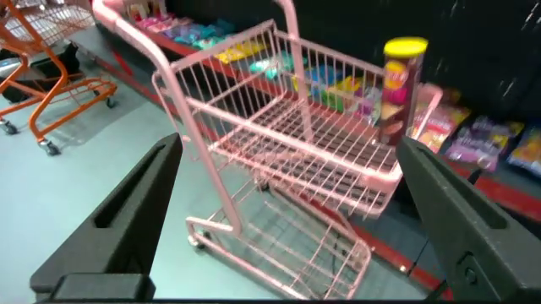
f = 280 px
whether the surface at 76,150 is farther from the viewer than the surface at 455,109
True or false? True.
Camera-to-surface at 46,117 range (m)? About 1.77 m.
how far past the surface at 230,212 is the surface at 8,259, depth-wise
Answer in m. About 0.41 m.
